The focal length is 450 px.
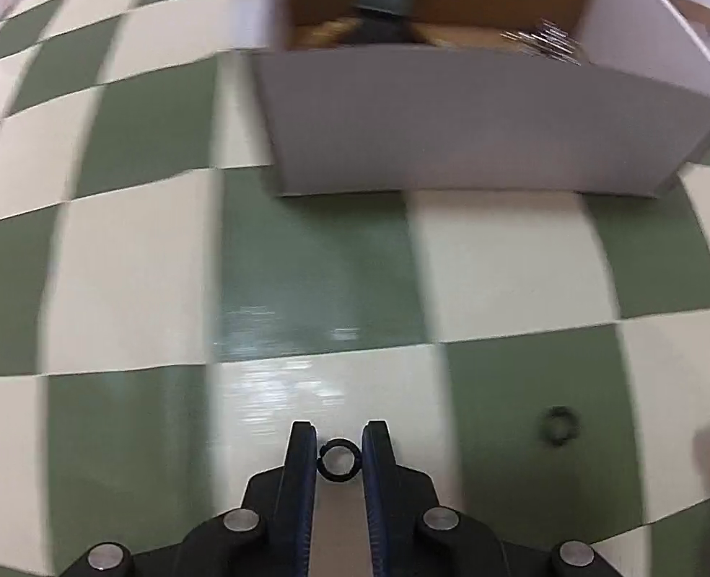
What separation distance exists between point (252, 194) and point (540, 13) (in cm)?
19.5

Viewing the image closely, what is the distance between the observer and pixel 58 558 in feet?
0.379

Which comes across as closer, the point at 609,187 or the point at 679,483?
the point at 679,483

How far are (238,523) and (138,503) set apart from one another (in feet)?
0.256

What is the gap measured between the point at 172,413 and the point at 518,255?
0.462ft

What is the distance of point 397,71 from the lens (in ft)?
0.374

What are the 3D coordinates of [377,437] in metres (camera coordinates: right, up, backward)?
(0.006, -0.039, -0.112)

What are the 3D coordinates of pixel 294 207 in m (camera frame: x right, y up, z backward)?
(-0.024, 0.032, -0.170)

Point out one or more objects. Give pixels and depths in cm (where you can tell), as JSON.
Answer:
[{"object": "small black ring", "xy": [338, 461]}, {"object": "green-and-cream checkered table", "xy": [131, 291], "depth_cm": 15.6}, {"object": "open white cardboard box", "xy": [478, 133], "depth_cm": 14.2}]

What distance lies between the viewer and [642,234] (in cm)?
17.1

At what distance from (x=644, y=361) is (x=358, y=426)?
0.387ft

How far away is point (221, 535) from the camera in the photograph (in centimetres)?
7.2

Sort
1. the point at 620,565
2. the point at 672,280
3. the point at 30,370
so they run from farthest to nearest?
the point at 672,280
the point at 30,370
the point at 620,565

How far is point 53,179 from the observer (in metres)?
0.177

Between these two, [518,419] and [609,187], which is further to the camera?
[609,187]

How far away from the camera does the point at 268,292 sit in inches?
6.16

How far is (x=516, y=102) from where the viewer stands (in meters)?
0.126

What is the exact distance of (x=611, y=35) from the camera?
18.4 centimetres
